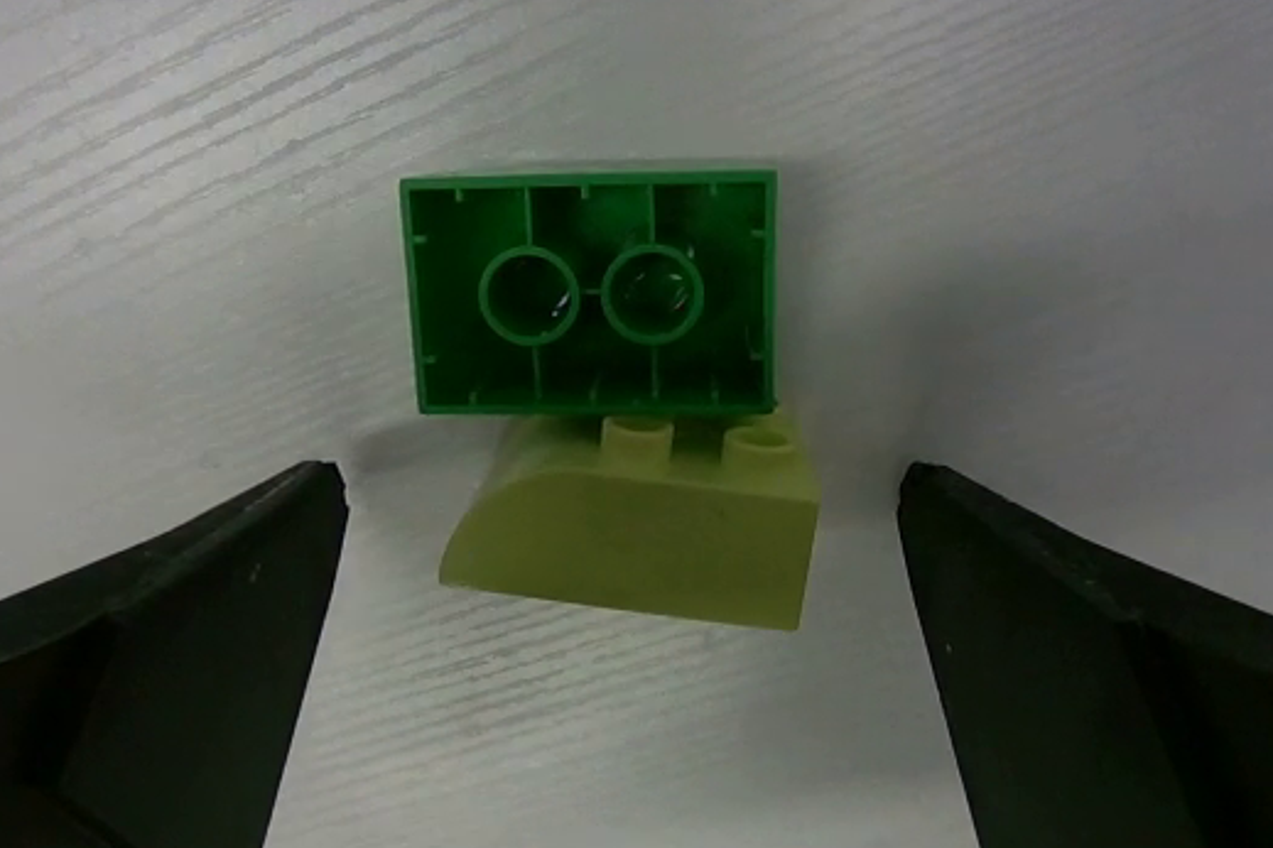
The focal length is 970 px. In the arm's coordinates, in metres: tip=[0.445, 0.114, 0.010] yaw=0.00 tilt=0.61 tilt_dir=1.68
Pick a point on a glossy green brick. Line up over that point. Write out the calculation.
Glossy green brick: at (580, 292)
Spot straight below the gripper: (617, 486)
Error right in the image ≈ -0.003 m
Error up in the image ≈ 0.034 m
Image right, in the arm's axes = (cos(yaw), sin(yaw)) = (cos(0.00), sin(0.00)) = (1.000, 0.000)
Image up, in the arm's axes = (-sin(yaw), cos(yaw)) = (0.000, 1.000)
Move = error right × image right + error up × image up = -0.003 × (1.000, 0.000) + 0.034 × (0.000, 1.000) = (-0.003, 0.034) m
Goal = tip + move = (0.445, 0.114) + (-0.003, 0.034) = (0.442, 0.148) m
Length of the move = √((-0.003)² + 0.034²) = 0.034 m
Lined up already (within 0.02 m)? 0.034 ≥ 0.02, so no
